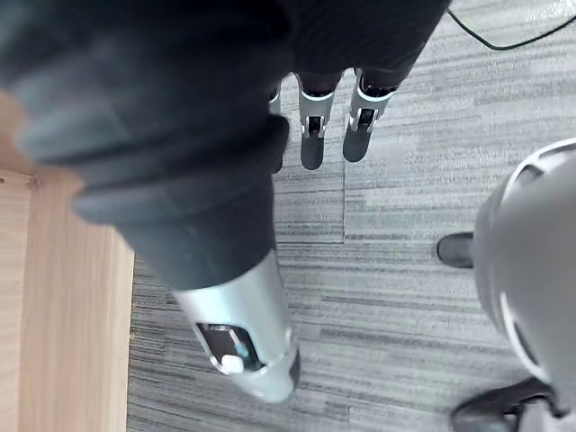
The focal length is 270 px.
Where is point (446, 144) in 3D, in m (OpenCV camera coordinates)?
(0.318, -0.157, 0.521)

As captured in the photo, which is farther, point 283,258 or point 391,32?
point 283,258

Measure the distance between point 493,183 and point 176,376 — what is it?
81.2cm

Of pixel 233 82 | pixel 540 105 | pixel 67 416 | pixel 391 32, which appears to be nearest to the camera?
pixel 233 82

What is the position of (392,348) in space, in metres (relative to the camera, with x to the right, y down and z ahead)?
(0.217, 0.235, 0.524)

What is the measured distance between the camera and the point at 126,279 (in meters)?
0.735

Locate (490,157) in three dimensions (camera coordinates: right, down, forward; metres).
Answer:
(0.382, -0.127, 0.496)

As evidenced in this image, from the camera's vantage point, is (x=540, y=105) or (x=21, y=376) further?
(x=21, y=376)

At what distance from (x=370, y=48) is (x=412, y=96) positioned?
1.861 feet

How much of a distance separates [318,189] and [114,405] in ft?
2.458

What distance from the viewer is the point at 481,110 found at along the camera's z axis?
50.6 centimetres

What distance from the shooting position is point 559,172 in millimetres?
170

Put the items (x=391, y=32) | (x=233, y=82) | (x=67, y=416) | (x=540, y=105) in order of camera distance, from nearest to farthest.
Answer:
(x=233, y=82)
(x=391, y=32)
(x=540, y=105)
(x=67, y=416)

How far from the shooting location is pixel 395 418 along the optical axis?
1.689 ft

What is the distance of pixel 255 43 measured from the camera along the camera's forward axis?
0.161 ft

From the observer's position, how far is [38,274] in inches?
30.78

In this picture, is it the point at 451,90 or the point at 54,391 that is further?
the point at 54,391

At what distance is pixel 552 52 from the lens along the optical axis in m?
0.475

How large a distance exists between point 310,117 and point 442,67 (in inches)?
21.26

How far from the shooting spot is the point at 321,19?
63mm

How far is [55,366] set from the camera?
734 millimetres

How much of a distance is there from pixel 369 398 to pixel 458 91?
0.617 metres

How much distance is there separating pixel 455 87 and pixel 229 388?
793 mm
